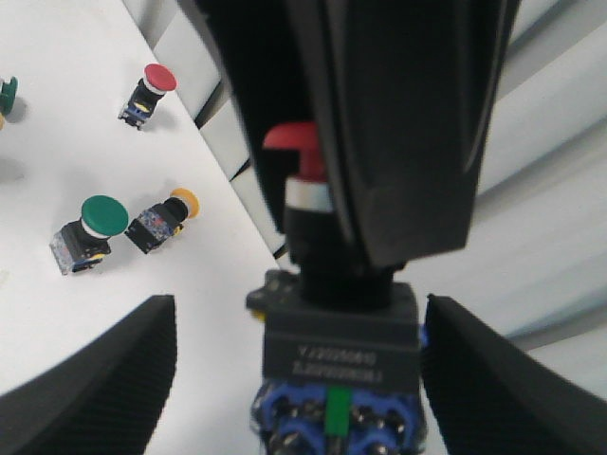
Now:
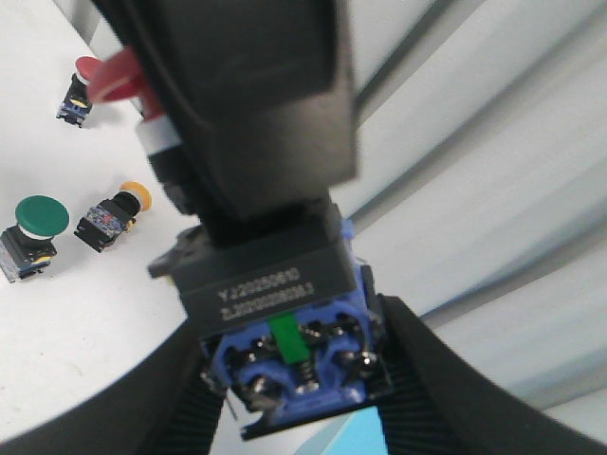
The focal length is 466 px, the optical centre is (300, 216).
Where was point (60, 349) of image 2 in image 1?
hidden
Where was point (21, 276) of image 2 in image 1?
[74, 270]
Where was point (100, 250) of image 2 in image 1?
[146, 252]
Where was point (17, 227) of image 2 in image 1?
[79, 222]
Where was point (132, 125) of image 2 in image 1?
[186, 134]
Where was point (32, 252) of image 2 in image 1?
[89, 249]
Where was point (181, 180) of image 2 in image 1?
moved
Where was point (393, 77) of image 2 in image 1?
hidden
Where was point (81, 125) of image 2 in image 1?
[139, 128]
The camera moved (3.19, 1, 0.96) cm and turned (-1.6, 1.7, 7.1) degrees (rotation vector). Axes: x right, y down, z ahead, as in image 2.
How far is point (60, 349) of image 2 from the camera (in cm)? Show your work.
Same point in image 1: hidden, so can't triangulate
Estimated depth ≈ 39.6 cm
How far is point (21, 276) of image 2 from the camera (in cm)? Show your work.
Same point in image 1: (74, 270)
Lens distortion: small
Corrected for the turn = (74, 270) rotated by (1.6, -1.7, -7.1) degrees = (65, 286)
Shift in x = 65 - 21 = 44 px
Pixels from centre = 65 - 300 = -235 px
Depth = (focal length * move right - pixels from centre * move ahead) / shift = (466 * 3.19 - (-235) * 0.96) / 44 = (1486.54 - (-225.6)) / 44 = 1712.14 / 44 = 38.9 cm
